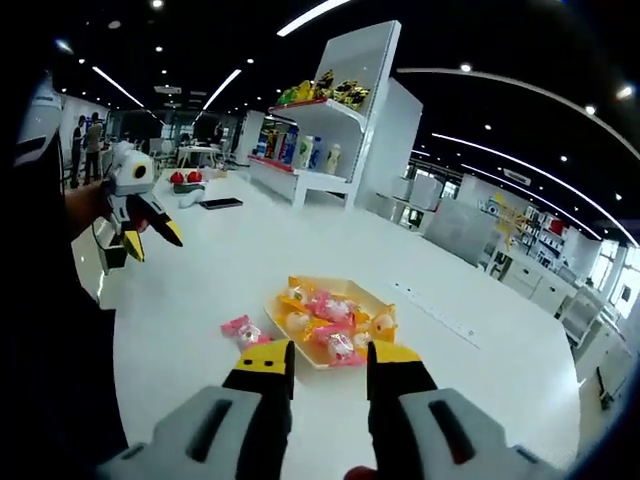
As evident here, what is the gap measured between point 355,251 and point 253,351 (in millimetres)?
580

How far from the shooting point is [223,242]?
49.0cm

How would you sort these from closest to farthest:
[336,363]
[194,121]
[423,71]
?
[336,363], [423,71], [194,121]

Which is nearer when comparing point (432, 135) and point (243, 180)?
point (243, 180)

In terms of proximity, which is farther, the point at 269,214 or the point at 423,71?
the point at 423,71

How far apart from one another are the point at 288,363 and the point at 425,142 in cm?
625.3

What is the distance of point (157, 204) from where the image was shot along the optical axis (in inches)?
10.59

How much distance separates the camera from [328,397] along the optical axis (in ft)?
0.67

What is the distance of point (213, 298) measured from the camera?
30.8 cm

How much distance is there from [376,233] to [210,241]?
66.2 cm

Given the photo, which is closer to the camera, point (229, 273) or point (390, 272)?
point (229, 273)

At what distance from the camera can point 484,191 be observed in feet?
17.00

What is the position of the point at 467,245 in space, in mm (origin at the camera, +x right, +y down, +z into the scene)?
(930, 33, 1208)

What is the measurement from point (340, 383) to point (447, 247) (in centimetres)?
134.8

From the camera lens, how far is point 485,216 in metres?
1.13

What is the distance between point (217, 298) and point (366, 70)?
4.482 ft

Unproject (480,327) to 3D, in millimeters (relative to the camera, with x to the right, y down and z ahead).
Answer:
(375, 216, 393)

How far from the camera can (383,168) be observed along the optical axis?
115.56 inches

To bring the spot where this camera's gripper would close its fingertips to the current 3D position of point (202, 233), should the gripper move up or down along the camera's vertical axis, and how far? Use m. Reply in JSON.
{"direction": "up", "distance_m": 0.075}

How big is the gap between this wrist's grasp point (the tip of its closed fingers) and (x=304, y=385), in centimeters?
15.7

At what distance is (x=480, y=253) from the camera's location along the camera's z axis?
3.719 feet

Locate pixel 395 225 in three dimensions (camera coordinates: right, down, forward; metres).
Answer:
(0.369, -0.085, 1.145)

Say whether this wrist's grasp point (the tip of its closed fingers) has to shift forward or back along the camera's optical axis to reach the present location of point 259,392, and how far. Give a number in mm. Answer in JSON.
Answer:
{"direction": "back", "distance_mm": 72}

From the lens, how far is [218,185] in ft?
3.39

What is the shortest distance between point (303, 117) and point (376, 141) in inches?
69.00

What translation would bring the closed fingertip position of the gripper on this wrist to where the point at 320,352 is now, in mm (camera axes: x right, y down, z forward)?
(-23, 90, 119)

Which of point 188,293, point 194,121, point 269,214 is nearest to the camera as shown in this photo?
point 188,293
